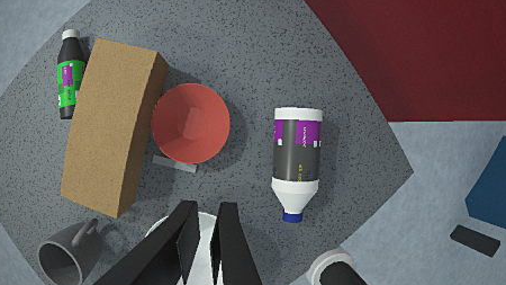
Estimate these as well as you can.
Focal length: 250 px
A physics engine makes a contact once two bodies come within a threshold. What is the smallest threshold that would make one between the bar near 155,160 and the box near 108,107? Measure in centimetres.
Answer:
Approx. 1.5 centimetres.
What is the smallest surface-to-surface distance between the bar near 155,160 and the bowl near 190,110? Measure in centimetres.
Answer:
Approx. 2.5 centimetres.
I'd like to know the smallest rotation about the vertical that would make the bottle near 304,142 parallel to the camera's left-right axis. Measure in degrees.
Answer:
Approx. 88 degrees.
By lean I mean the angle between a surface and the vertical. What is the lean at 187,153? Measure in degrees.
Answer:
Approx. 42 degrees.
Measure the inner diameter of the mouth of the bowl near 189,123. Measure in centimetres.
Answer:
Approx. 10.5 centimetres.
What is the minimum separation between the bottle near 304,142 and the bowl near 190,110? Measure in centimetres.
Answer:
Approx. 6.2 centimetres.
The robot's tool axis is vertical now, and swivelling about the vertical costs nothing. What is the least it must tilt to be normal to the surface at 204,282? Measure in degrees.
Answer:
Approx. 67 degrees.
